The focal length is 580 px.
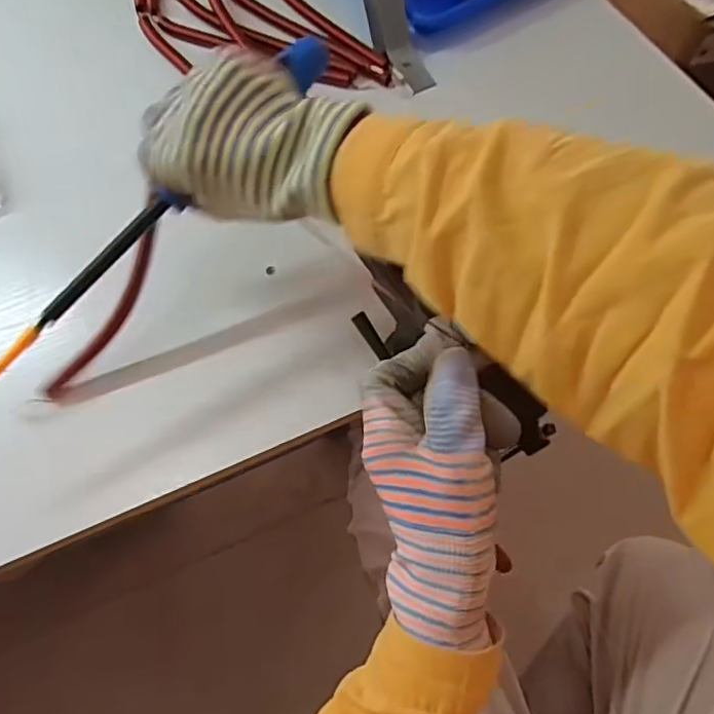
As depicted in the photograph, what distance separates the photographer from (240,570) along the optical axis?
3.804ft

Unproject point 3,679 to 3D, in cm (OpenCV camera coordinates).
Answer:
(-62.1, 56.7, 90.6)

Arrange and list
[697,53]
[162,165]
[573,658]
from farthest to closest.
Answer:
[697,53] > [573,658] > [162,165]

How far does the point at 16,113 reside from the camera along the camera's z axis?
1.642ft

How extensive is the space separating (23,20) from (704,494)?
661mm

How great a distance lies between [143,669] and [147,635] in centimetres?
6.6

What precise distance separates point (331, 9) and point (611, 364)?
0.459 meters

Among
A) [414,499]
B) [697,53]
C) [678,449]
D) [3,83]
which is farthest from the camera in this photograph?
[697,53]

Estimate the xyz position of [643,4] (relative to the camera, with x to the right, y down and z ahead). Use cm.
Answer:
(54.3, -68.3, 128.9)

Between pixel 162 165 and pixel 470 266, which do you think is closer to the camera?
pixel 470 266

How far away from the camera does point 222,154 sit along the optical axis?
12.58 inches

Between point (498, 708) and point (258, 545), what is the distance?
74.5 centimetres

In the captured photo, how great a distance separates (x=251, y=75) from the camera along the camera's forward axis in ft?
1.070

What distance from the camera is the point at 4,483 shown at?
519mm

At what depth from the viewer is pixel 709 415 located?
0.742 feet

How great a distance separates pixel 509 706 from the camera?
509mm

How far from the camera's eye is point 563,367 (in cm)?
26.8

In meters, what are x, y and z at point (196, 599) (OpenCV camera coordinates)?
(-0.332, 0.497, 1.122)

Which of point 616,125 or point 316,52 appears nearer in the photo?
point 316,52

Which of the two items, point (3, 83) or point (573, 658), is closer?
point (3, 83)

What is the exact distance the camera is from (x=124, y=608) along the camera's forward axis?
3.496ft

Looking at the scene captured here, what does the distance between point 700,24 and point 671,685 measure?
118.2 cm

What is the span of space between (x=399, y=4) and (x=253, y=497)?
2.914ft
